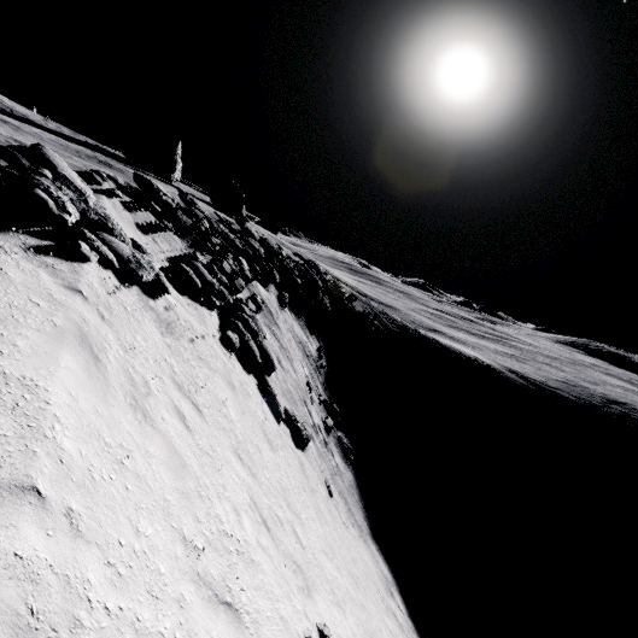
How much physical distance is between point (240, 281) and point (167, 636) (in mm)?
15428

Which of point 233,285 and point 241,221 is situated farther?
point 241,221

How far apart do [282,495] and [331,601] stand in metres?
2.95

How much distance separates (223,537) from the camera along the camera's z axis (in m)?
6.26

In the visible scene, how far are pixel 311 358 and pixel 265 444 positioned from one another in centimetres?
1289

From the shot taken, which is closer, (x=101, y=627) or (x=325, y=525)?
(x=101, y=627)

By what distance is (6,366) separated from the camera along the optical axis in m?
4.20

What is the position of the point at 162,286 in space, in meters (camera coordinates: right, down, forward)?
(-4.29, -0.86, 10.40)

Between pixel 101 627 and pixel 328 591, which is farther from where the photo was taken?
pixel 328 591

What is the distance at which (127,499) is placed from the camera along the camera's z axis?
4.50 m

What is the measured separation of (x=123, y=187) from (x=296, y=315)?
13.2 metres

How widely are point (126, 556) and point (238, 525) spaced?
3.43 meters

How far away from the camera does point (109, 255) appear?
8.52m

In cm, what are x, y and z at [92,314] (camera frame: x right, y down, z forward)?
(-393, -7, 653)

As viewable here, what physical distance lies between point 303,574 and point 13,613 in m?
7.88

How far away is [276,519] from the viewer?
9398 millimetres

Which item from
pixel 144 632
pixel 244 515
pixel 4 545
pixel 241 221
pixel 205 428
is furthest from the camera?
pixel 241 221

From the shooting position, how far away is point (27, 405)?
3974 millimetres

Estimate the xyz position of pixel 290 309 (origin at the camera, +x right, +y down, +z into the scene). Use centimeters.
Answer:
(-203, -58, 2582)

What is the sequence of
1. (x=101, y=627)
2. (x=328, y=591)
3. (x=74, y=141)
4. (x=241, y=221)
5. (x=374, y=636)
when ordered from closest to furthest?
(x=101, y=627) → (x=328, y=591) → (x=374, y=636) → (x=241, y=221) → (x=74, y=141)

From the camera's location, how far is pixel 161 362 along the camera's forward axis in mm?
8158

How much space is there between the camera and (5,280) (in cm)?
540

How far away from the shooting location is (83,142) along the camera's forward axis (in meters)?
47.3
